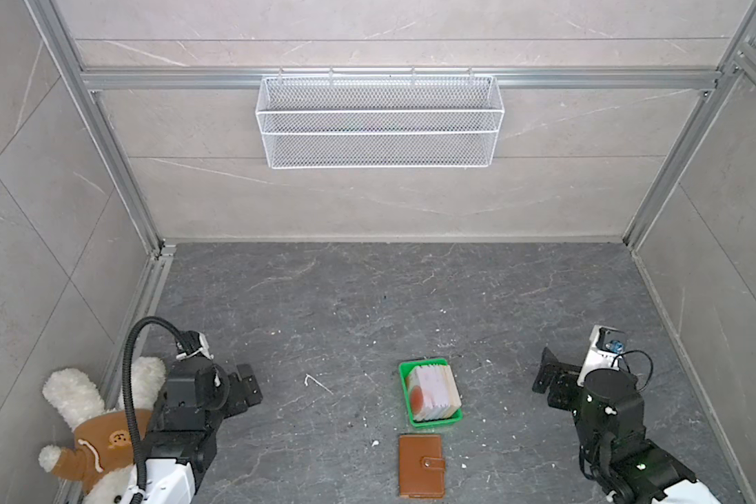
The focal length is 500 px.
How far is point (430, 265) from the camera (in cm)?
118.7
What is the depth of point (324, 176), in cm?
112.7
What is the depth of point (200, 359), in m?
0.681
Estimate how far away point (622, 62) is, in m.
0.933
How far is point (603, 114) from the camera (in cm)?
100.9
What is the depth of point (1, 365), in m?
0.764
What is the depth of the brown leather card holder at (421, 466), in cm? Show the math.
Opposite edges: (421, 433), (421, 498)
Real size ≈ 11.0 cm
Size in the image = 498 - 433 = 65 px
Depth = focal length * real size / size in the image = 500 * 11.0 / 65 = 84.6 cm
